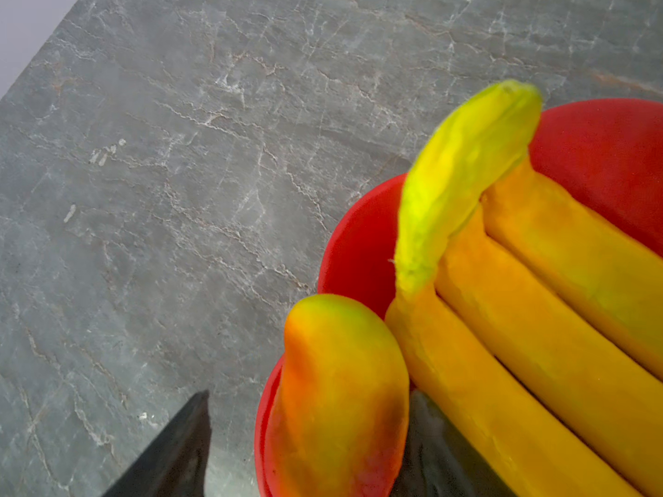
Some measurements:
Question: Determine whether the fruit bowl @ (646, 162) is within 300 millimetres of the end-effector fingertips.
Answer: Yep.

